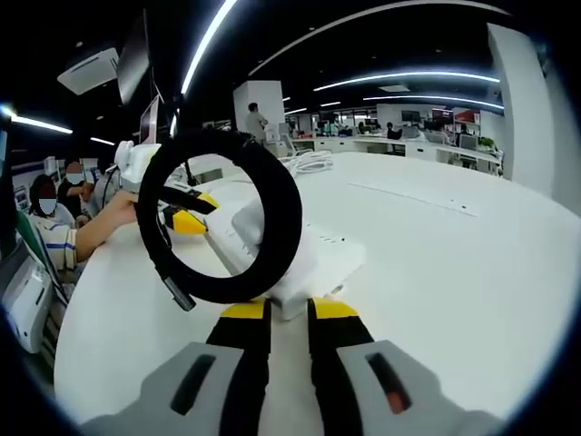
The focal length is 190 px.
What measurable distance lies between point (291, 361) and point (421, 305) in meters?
0.100

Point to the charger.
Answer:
(295, 294)

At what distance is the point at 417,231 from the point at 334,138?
2.855 m

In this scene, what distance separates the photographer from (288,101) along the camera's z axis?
4.984 metres

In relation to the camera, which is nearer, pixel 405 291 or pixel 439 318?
pixel 439 318

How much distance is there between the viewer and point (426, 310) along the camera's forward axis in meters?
0.100

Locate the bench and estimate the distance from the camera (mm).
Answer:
(436, 272), 130 mm

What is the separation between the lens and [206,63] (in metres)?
2.725

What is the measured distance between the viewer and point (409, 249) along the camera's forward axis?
0.557 ft

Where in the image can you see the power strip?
(331, 254)

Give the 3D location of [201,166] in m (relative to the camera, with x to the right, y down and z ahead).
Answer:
(-0.950, -0.534, 1.856)

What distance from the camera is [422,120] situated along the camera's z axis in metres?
3.530

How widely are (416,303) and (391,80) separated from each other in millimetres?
5512

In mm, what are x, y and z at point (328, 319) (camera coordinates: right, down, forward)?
(19, 52, 85)

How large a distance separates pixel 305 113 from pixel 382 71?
2.623m

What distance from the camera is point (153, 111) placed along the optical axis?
0.594 meters

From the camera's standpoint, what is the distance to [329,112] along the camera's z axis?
506.2 cm

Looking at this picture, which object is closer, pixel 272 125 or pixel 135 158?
pixel 135 158

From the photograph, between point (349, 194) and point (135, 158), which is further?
point (349, 194)

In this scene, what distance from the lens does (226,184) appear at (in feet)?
1.798
